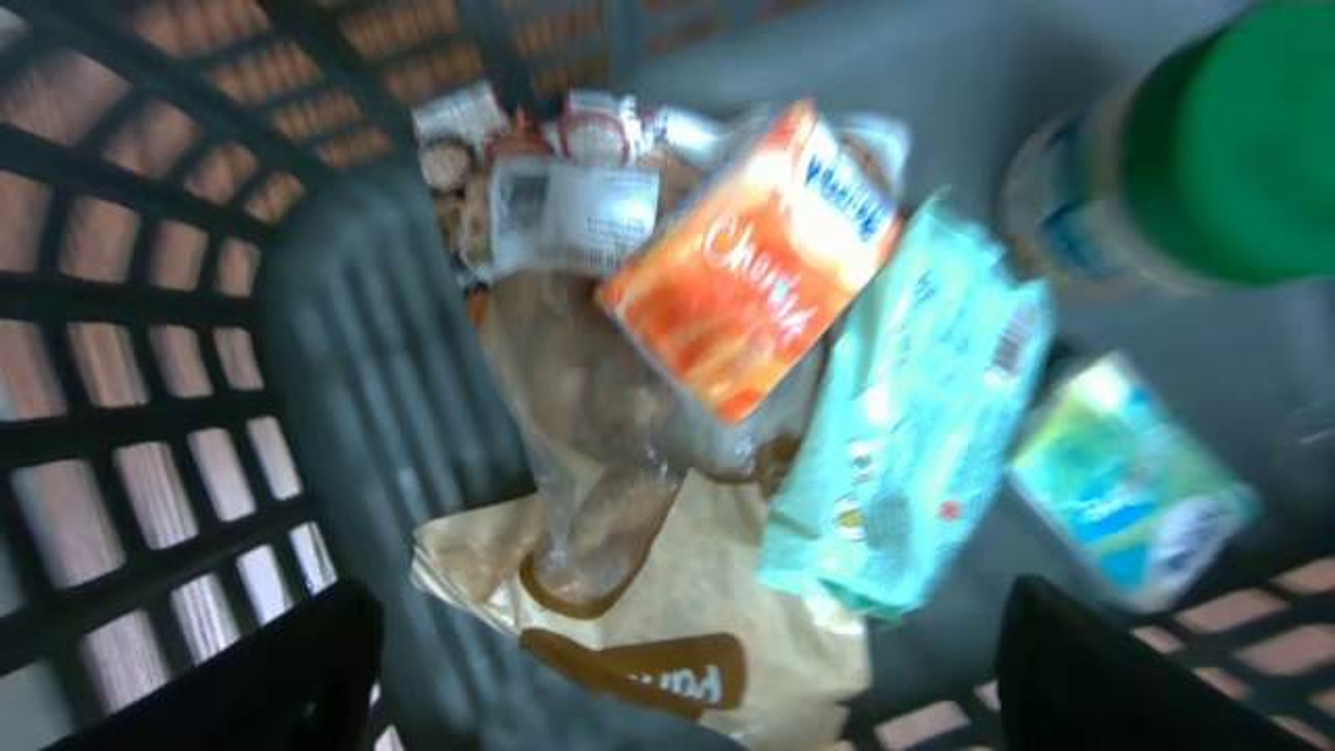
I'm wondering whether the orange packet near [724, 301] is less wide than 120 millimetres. Yes
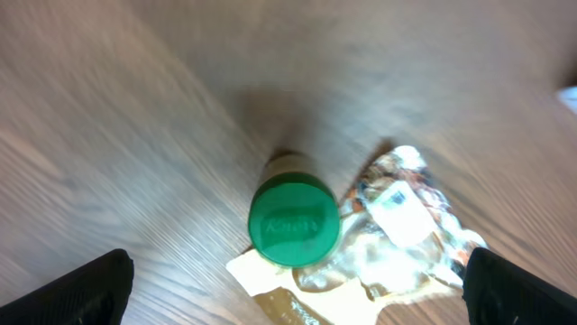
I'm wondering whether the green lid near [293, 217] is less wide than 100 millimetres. Yes
